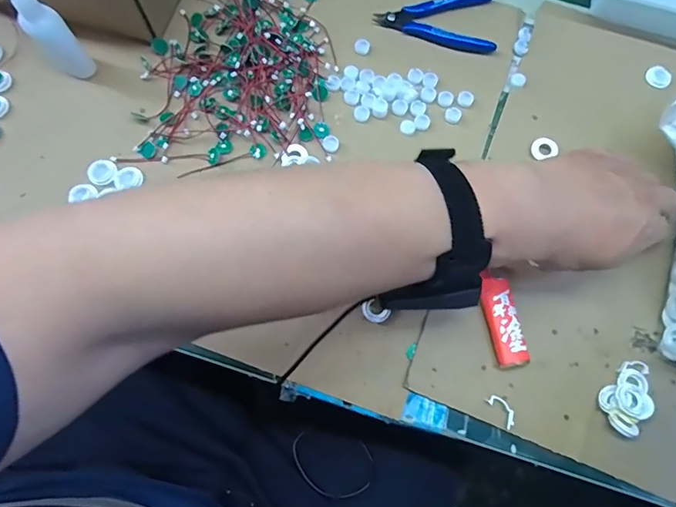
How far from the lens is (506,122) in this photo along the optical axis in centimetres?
41.7

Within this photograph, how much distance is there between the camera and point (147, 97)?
435 mm

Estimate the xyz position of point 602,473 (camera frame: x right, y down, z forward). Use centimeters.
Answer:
(19.6, 16.2, 33.2)

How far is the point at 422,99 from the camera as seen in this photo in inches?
16.51

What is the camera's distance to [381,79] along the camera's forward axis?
1.402 feet

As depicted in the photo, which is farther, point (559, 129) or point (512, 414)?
point (559, 129)

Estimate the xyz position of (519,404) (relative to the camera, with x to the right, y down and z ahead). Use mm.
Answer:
(139, 115, 345)

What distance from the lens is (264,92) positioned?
1.374ft

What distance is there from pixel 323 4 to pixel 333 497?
0.488 m

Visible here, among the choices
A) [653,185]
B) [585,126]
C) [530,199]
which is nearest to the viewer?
[530,199]

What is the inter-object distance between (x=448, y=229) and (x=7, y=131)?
16.03 inches

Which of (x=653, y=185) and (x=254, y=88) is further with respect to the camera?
(x=254, y=88)

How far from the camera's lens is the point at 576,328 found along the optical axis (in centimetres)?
36.0

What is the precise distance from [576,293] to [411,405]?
16.3 centimetres

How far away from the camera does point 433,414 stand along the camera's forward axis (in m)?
0.348

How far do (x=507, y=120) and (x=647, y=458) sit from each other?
0.300m

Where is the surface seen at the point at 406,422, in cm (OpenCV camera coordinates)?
(5.3, 12.6, 34.6)

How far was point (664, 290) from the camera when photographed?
36.2cm

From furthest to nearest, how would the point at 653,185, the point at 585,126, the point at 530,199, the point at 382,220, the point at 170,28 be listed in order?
the point at 170,28, the point at 585,126, the point at 653,185, the point at 530,199, the point at 382,220

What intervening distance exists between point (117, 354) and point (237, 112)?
0.897ft

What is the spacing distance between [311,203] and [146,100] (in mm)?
295

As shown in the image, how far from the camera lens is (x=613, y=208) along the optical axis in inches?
11.65

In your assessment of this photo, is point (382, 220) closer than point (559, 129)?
Yes
